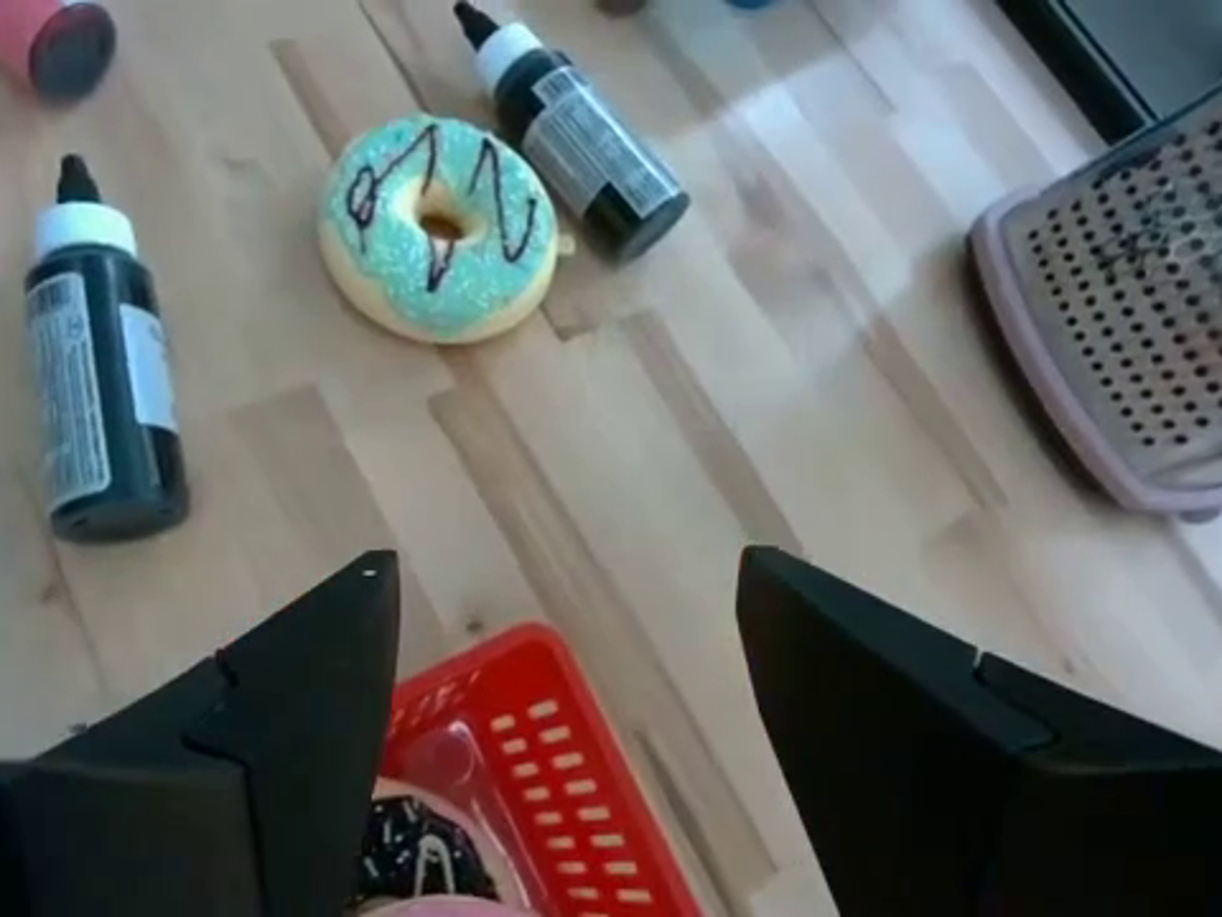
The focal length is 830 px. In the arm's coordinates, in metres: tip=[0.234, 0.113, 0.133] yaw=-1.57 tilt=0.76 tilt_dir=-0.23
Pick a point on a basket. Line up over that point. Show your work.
Basket: pixel (528, 762)
Where the gripper would land: (471, 672)
Error right in the picture ≈ 0.020 m
Error up in the picture ≈ -0.020 m
Picture right, in the arm's axes = (cos(yaw), sin(yaw)) = (cos(-1.57), sin(-1.57)) = (0.001, -1.000)
Picture up, in the arm's axes = (-sin(yaw), cos(yaw)) = (1.000, 0.001)
Move = error right · picture right + error up · picture up = 0.020 · (0.001, -1.000) + (-0.020) · (1.000, 0.001) = (-0.020, -0.020) m
Goal = tip + move = (0.234, 0.113) + (-0.020, -0.020) = (0.214, 0.093) m
Distance to move = √((-0.020)² + (-0.020)²) = 0.028 m
Lined up before the move (within 0.02 m)? 0.028 ≥ 0.02, so no
